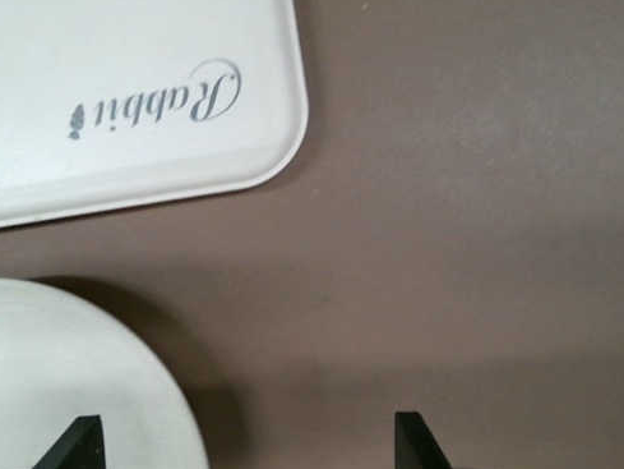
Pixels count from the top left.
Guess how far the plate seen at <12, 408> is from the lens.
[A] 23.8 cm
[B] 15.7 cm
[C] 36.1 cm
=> A
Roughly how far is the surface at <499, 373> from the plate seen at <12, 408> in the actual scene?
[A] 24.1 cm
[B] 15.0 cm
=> A
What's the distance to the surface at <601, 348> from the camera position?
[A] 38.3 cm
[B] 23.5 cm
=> B
